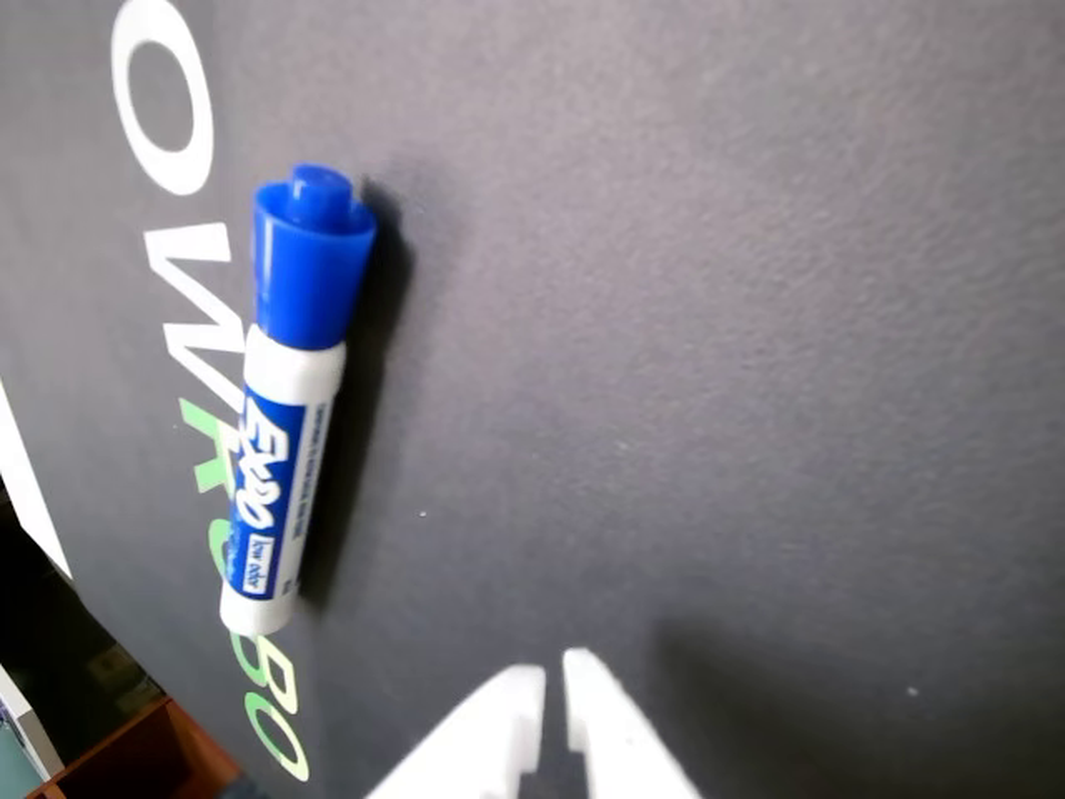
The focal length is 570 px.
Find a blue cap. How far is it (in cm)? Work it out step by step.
Pixel: (312, 242)
Edge pixels: (314, 165), (314, 348)
Size in the image = 348 - 165 = 183 px
Physical size ~ 3.0 cm
Depth = focal length * physical size / size in the image = 570 * 3.0 / 183 = 9.3 cm
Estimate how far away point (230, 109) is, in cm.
11.0
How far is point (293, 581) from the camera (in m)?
0.15
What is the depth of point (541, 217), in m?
0.08
